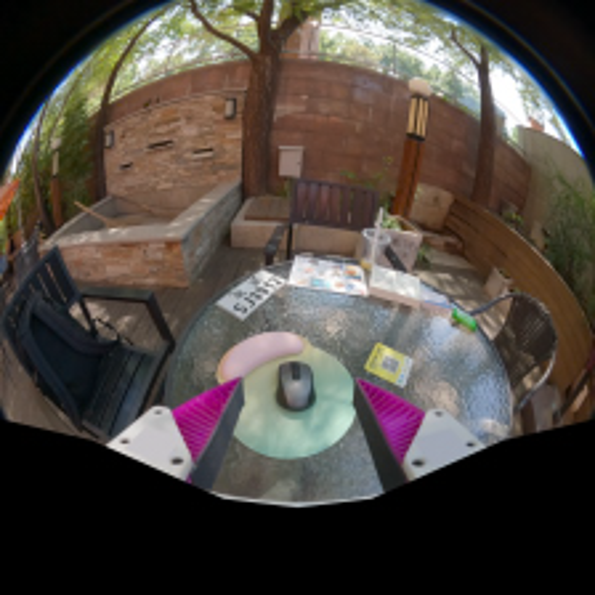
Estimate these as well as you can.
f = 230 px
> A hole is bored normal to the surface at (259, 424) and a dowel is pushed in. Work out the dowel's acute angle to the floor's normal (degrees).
2
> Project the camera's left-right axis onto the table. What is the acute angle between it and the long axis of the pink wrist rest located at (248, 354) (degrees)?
33
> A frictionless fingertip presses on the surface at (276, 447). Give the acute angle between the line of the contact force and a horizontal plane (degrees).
90
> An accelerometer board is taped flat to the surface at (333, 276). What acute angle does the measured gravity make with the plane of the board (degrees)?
88
